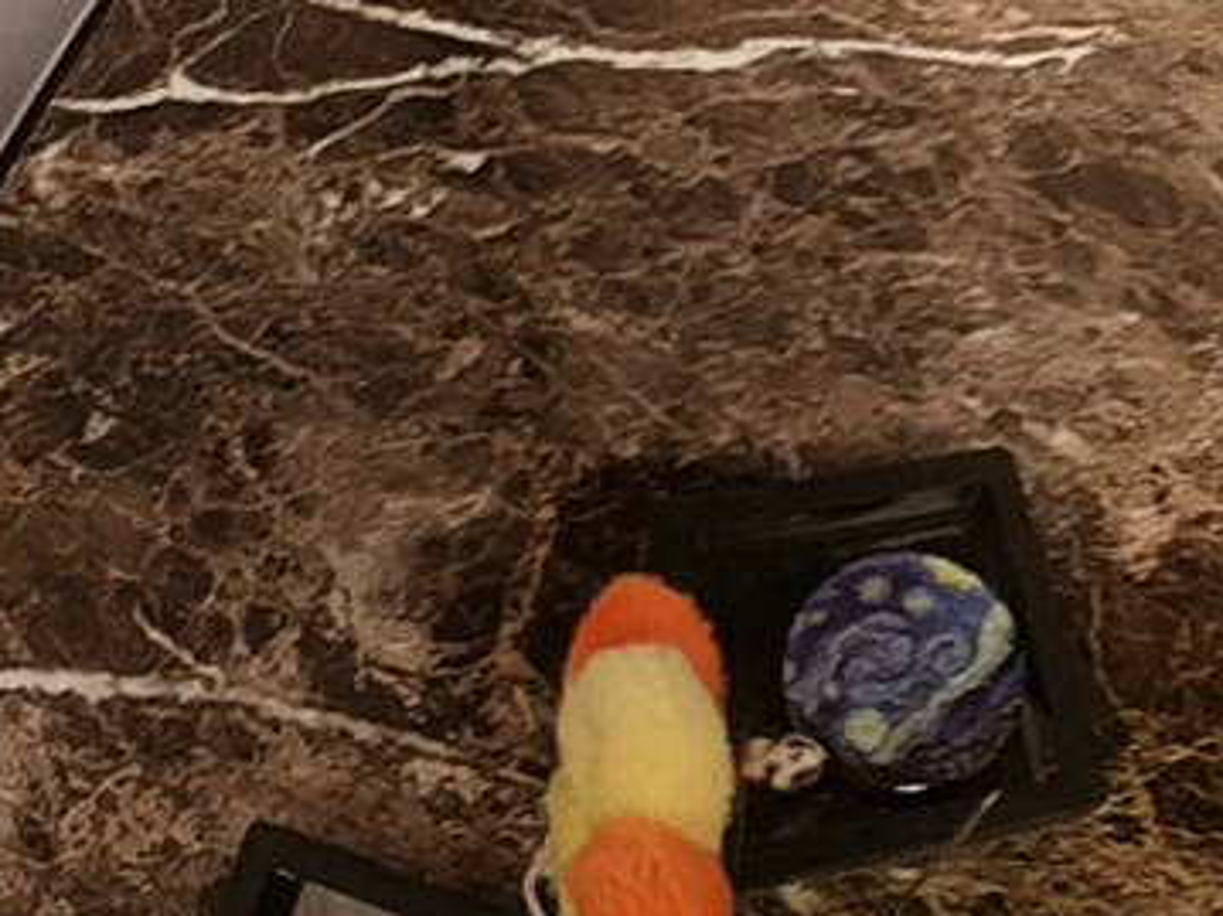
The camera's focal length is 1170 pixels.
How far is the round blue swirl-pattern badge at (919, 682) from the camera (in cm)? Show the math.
Real size ~ 4.3 cm
Opposite edges: (819, 590), (997, 754)
Size in pixels = sqrt((997 - 819)**2 + (754 - 590)**2) = 242 px
Depth = focal length * real size / size in pixels = 1170 * 4.3 / 242 = 20.8 cm
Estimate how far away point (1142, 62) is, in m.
0.28
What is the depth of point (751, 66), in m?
0.28
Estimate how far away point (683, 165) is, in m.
0.27
